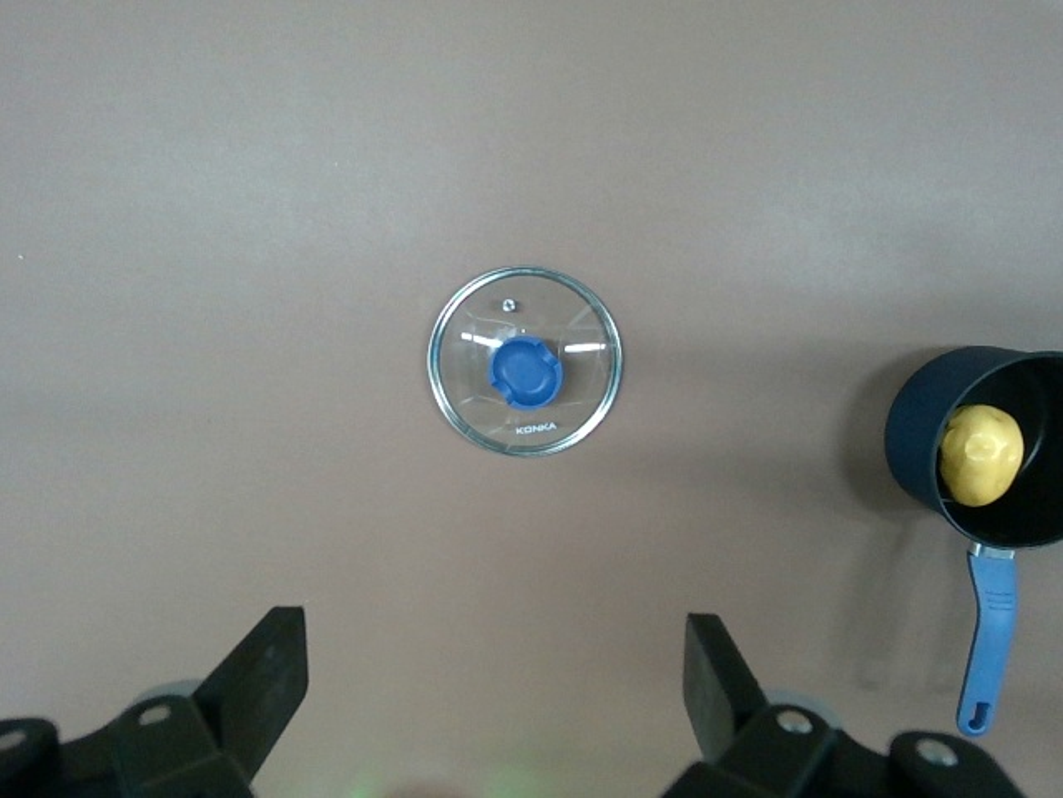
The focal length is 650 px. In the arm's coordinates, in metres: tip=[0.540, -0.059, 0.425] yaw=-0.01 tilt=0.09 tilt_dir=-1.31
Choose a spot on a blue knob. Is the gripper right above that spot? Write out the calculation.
Blue knob: at (525, 373)
Where the gripper would land: (513, 404)
Error right in the picture ~ 0.011 m
Error up in the picture ~ 0.026 m
Picture right, in the arm's axes = (cos(yaw), sin(yaw)) = (cos(-0.01), sin(-0.01)) = (1.000, -0.010)
Picture up, in the arm's axes = (-sin(yaw), cos(yaw)) = (0.010, 1.000)
Move = error right * picture right + error up * picture up = 0.011 * (1.000, -0.010) + 0.026 * (0.010, 1.000) = (0.011, 0.026) m
New position = tip + move = (0.540, -0.059) + (0.011, 0.026) = (0.551, -0.033) m
Distance to move = sqrt(0.011**2 + 0.026**2) = 0.028 m
Lined up (within 0.02 m)? 0.028 >= 0.02, so no
